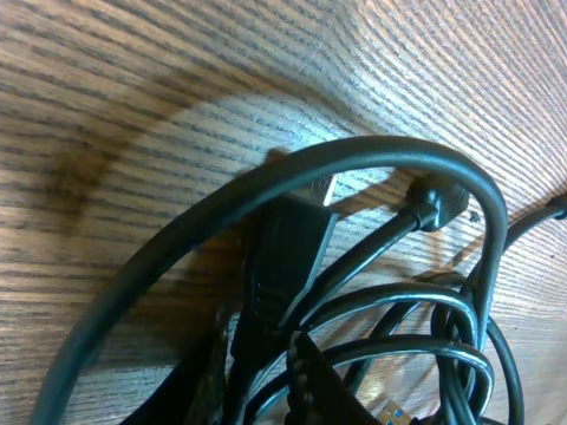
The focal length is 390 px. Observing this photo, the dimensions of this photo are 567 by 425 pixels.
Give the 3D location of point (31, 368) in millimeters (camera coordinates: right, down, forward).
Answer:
(-48, 30, 69)

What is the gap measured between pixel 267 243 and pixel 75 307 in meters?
0.039

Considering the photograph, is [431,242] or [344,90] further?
[431,242]

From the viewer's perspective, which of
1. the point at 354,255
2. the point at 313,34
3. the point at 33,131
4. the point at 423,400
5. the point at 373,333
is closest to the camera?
the point at 33,131

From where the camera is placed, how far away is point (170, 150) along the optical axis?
0.067 m

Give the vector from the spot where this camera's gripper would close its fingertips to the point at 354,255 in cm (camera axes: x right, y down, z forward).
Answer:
(2.5, -2.3, 0.7)

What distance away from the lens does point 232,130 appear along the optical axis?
0.238ft

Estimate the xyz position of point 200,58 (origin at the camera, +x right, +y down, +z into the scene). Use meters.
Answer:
(-0.014, -0.026, 0.063)

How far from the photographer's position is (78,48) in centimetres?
5.3

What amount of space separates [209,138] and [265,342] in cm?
4.9

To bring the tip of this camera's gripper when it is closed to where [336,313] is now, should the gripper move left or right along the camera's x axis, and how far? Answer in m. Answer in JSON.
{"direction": "right", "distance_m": 0.021}

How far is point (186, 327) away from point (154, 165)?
0.041 m

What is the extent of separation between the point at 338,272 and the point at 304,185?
0.114 feet

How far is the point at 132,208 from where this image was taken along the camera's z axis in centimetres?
6.8

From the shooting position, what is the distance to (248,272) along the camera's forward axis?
0.084 metres

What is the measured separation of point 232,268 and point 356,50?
0.054 meters

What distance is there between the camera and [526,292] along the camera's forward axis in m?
0.227

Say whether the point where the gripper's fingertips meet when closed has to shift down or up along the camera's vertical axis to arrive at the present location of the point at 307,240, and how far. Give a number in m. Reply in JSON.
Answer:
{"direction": "up", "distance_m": 0.028}

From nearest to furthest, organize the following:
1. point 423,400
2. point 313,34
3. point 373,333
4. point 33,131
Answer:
point 33,131
point 313,34
point 373,333
point 423,400

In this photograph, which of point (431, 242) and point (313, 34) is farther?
point (431, 242)

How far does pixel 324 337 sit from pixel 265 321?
0.043 metres

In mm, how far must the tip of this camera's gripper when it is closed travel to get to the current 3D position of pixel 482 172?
72

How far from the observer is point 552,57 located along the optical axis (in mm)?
128

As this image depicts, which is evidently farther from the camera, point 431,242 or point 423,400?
point 423,400

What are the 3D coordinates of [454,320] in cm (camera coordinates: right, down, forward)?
(6.2, 4.0, 14.3)

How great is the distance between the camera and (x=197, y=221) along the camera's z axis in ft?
0.218

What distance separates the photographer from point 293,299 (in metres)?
0.085
